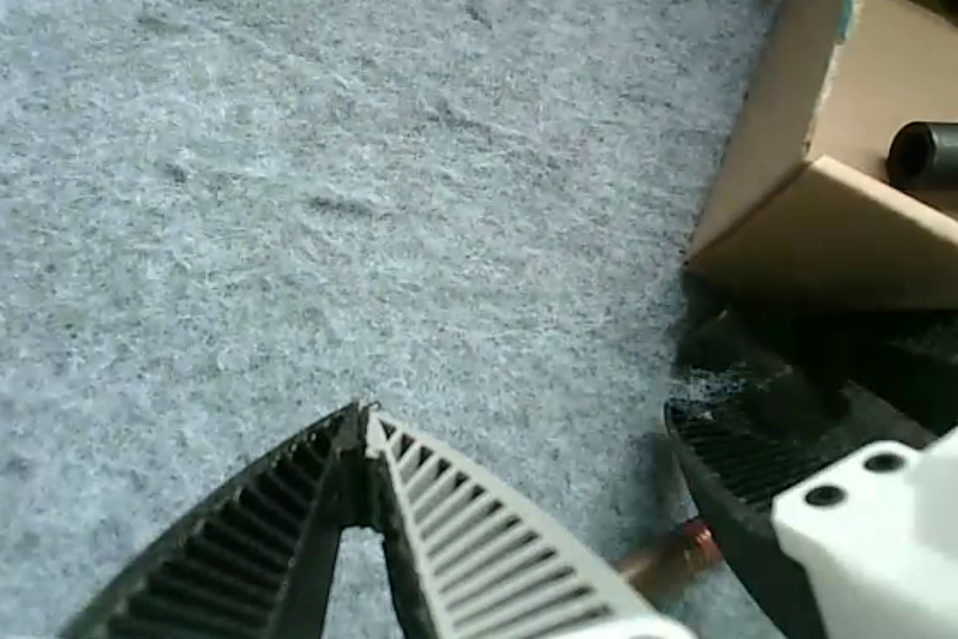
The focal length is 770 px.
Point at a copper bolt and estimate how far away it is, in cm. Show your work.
Position in the image: (662, 567)
Opposite edges: (657, 539), (685, 587)
Apparent span = √((685 - 657)² + (587 - 539)²) = 56 px
True span ≈ 1.1 cm
Distance = focal length × true span / apparent span = 770 × 1.1 / 56 = 15.1 cm
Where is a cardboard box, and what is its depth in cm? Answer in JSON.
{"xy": [804, 225], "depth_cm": 15.7}
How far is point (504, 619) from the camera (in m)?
0.08
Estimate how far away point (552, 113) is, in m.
0.20
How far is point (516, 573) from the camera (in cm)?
9.0
